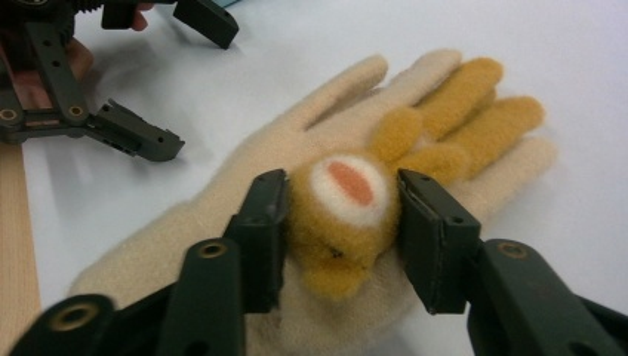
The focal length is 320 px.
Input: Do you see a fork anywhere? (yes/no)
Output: no
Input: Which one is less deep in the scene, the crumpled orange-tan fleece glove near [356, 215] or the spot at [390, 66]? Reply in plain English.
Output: The crumpled orange-tan fleece glove near [356, 215], by the look of it.
